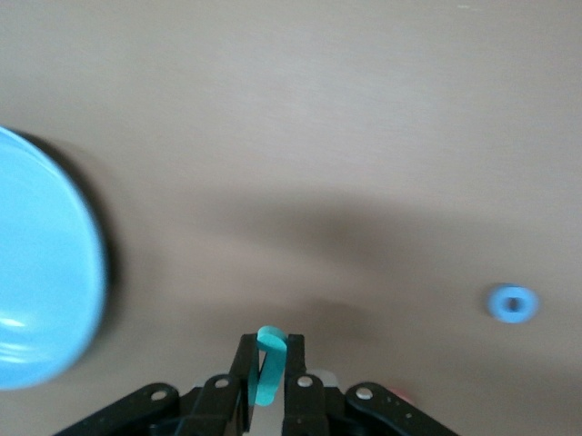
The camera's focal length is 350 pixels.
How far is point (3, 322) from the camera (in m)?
0.276
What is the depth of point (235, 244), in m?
0.247
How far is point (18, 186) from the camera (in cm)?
25.4
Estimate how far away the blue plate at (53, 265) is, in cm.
25.7
